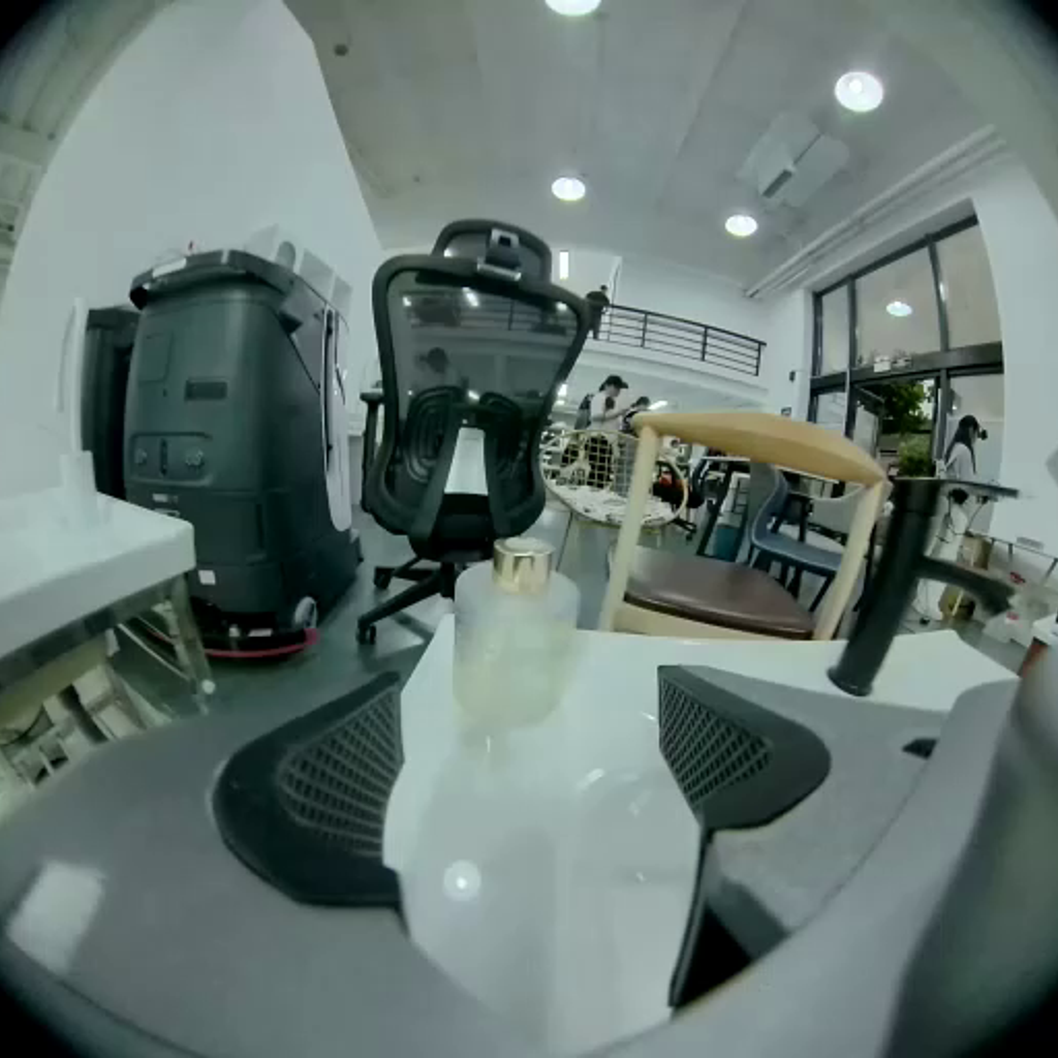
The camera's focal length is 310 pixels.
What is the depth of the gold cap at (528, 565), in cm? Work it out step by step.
Real size ≈ 2.6 cm
Opposite edges: (494, 565), (548, 565)
Size in pixels = 548 − 494 = 54 px
Depth = focal length × real size ÷ size in pixels = 310 × 2.6 ÷ 54 = 14.9 cm
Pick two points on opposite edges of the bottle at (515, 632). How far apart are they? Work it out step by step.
Real size ≈ 6.2 cm
Opposite edges: (456, 630), (574, 634)
Size in pixels = √((574 − 456)² + (634 − 630)²) = 118 px
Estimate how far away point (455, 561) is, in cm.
80.8
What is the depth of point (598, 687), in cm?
18.5
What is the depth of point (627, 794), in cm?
11.7
